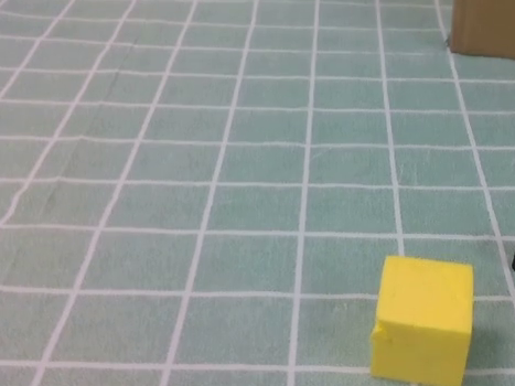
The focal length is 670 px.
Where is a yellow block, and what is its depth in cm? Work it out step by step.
Location: (425, 321)
Edge pixels: (413, 382), (433, 261)
Span in the image = √((433 - 413)² + (382 - 261)²) = 123 px
Physical span ≈ 4.8 cm
Depth = focal length × physical span / span in the image = 670 × 4.8 / 123 = 26.1 cm
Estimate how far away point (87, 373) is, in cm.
26.2
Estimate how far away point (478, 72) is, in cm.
46.0
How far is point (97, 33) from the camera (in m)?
0.493
